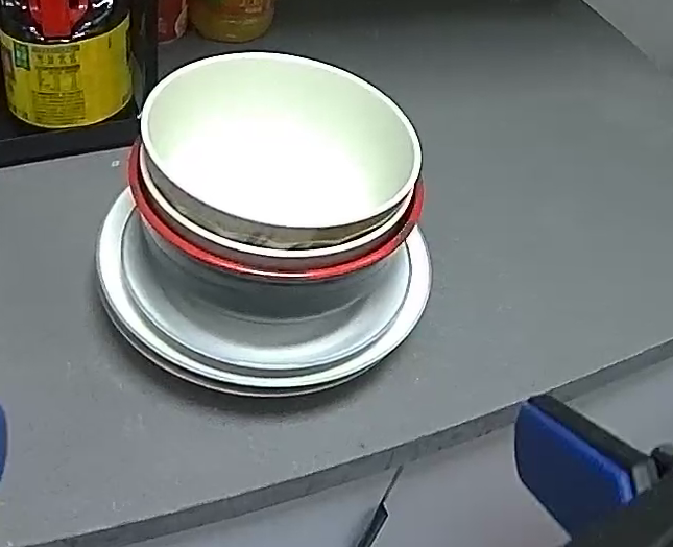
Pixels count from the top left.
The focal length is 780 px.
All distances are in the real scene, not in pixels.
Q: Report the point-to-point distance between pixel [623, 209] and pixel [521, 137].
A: 114 mm.
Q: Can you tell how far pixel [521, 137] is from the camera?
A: 679 mm.
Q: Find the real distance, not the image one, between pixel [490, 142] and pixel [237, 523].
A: 388 mm.
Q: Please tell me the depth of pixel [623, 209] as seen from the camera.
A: 633 mm.
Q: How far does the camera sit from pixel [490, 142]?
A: 665 mm.
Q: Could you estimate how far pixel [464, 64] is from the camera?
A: 747 mm.
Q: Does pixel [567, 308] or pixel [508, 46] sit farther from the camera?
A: Pixel [508, 46].
